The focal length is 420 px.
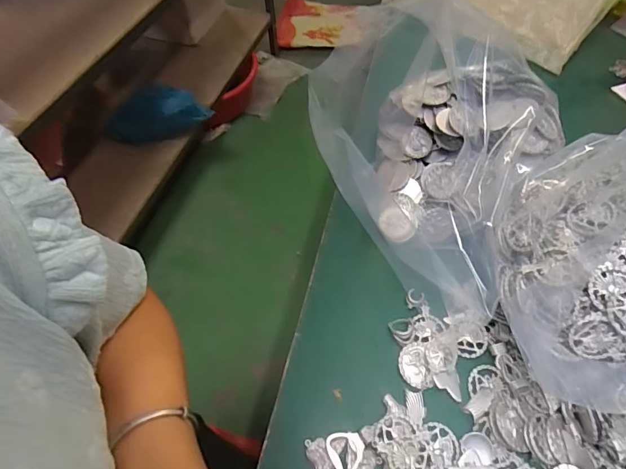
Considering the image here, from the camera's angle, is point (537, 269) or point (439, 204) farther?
point (439, 204)

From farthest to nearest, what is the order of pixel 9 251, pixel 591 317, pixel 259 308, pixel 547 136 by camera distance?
pixel 259 308 → pixel 547 136 → pixel 591 317 → pixel 9 251

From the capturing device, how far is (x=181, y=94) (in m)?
1.120

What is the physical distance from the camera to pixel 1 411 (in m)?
0.204

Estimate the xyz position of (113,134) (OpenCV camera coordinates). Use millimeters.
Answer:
(-590, -303, 1271)

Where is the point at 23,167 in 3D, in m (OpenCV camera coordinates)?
(-0.156, -0.038, 0.235)

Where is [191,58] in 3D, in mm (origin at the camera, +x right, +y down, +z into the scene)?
(-416, -613, 1438)

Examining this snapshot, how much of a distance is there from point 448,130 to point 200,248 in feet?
3.222

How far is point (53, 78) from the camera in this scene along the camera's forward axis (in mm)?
930

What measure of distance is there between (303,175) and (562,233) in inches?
42.47

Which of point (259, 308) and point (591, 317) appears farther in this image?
point (259, 308)

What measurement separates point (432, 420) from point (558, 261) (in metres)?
0.161

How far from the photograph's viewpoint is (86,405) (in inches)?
10.56

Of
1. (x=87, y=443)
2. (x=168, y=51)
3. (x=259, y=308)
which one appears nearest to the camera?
(x=87, y=443)

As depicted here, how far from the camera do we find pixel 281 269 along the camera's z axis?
4.050ft

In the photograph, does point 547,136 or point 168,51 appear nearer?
point 547,136

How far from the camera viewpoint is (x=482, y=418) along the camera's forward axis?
0.347 m

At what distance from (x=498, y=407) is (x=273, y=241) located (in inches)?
39.27

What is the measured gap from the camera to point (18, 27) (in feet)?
3.123

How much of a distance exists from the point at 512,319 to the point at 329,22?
165.0cm

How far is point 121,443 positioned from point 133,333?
0.084 m

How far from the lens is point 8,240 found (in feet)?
0.706

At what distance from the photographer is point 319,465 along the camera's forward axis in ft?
1.087
